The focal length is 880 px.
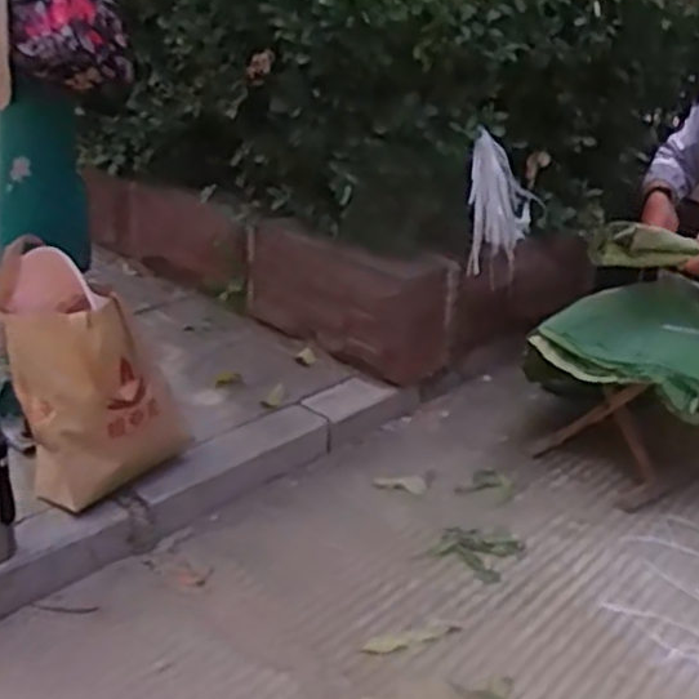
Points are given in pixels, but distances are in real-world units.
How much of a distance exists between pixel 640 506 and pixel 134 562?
984 millimetres

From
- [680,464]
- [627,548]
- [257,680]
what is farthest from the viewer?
[680,464]

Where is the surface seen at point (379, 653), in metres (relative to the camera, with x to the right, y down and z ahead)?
(0.048, 0.467, 1.383)

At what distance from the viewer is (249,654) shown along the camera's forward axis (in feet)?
4.484

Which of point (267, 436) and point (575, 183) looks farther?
point (575, 183)

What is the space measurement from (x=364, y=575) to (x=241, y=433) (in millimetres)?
471

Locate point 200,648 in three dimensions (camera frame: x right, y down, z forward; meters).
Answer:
(-0.226, 0.454, 1.380)

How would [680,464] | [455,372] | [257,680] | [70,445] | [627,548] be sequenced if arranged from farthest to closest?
[455,372] > [680,464] > [627,548] > [70,445] > [257,680]

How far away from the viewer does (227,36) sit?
215.1 cm

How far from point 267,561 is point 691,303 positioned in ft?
3.213

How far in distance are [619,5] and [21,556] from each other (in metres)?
1.958

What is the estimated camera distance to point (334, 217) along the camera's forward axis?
2082 millimetres

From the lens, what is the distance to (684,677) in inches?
54.15

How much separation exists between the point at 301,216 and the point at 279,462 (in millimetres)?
642

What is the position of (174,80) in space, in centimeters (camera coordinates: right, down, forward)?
(-47.6, -73.4, 239.4)

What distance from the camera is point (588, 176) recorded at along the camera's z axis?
7.778 feet

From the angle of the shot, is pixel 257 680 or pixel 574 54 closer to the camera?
pixel 257 680

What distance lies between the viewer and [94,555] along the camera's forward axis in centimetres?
153.3

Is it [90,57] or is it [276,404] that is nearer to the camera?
[90,57]

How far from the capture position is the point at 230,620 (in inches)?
56.42

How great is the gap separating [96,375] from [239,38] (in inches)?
42.49

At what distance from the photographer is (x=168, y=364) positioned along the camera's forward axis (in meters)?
2.018

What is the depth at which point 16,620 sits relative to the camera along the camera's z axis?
1432mm
